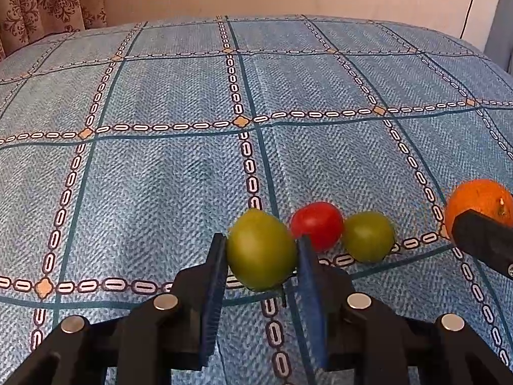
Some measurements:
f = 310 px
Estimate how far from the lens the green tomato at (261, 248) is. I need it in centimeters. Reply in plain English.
The green tomato at (261, 248) sits 11.0 cm from the camera.
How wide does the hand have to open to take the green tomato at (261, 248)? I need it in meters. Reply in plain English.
To grasp the green tomato at (261, 248), the gripper must open about 0.028 m.
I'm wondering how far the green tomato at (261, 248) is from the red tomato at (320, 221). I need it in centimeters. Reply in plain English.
The vector from the red tomato at (320, 221) to the green tomato at (261, 248) has a length of 5.7 cm.
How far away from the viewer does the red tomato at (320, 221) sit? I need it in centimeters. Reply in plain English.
From the lens, the red tomato at (320, 221) is about 15.7 cm away.
